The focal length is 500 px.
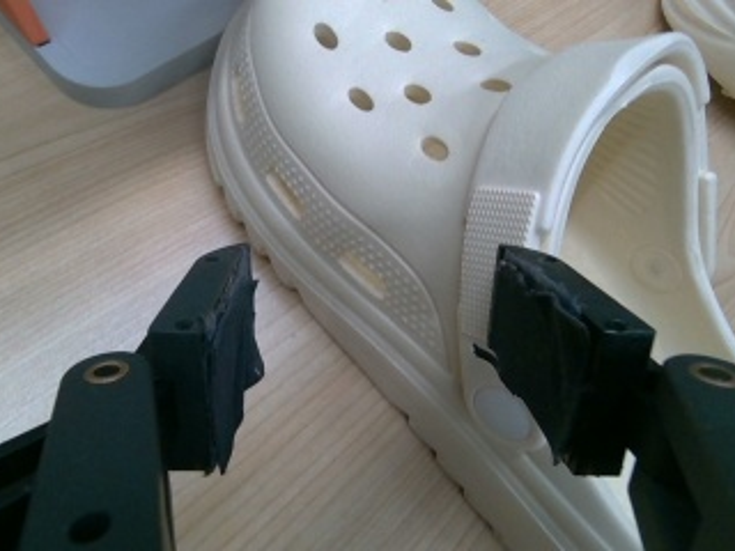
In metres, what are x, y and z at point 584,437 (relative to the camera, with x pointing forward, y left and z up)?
(0.079, -0.033, -0.025)

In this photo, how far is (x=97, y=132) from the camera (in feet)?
0.595

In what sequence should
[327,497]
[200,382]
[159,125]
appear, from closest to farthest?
1. [200,382]
2. [327,497]
3. [159,125]

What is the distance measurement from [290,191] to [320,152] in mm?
19

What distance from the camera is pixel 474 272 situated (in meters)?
0.121

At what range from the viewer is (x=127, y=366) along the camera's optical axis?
0.067m

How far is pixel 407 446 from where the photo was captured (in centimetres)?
17.7

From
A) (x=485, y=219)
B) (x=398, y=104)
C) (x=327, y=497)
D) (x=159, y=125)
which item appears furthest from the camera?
(x=159, y=125)

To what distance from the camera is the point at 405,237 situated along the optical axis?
137mm

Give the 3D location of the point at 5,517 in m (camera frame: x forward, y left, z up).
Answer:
(0.057, 0.045, -0.030)

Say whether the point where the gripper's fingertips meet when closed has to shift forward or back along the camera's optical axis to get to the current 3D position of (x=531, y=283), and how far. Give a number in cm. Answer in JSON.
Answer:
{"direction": "back", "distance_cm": 2.5}

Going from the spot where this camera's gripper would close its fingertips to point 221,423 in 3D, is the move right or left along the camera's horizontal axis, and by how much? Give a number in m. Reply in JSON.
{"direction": "left", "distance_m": 0.023}

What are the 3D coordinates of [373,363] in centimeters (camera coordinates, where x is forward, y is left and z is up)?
(16.8, -0.2, -3.0)

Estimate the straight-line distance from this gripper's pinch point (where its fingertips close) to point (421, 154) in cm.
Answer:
4.4

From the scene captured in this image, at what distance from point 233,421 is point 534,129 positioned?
0.294ft

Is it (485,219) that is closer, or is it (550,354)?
(550,354)

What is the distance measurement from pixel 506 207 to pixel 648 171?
0.068 meters

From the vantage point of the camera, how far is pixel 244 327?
0.092 metres

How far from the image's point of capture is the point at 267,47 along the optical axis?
15.0 cm

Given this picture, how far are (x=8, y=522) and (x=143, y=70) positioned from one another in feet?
0.567

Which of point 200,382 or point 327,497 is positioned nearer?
point 200,382

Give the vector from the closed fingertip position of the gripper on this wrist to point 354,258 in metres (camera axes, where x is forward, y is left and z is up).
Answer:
(0.038, 0.004, 0.007)

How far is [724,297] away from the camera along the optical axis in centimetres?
24.7

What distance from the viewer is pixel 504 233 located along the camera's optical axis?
4.46 inches

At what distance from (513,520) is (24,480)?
0.139m

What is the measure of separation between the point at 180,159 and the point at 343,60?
79 mm

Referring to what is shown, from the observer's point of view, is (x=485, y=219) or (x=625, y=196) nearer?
(x=485, y=219)
